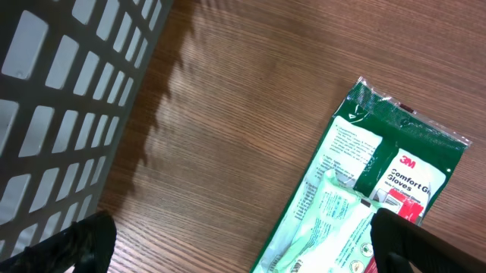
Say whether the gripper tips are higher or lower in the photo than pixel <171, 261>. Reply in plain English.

The gripper tips are higher in the photo.

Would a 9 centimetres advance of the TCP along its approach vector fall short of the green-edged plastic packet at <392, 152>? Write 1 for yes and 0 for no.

1

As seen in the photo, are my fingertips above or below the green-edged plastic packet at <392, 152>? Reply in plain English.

In the photo, the fingertips are below the green-edged plastic packet at <392, 152>.

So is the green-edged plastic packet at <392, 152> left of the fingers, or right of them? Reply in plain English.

The green-edged plastic packet at <392, 152> lies to the gripper's right.

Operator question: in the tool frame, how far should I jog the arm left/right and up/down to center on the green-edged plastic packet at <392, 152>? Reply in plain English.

In the gripper's frame, pointing the fingers straight at the green-edged plastic packet at <392, 152> calls for a shift of 15.4 centimetres to the right and 5.4 centimetres down.

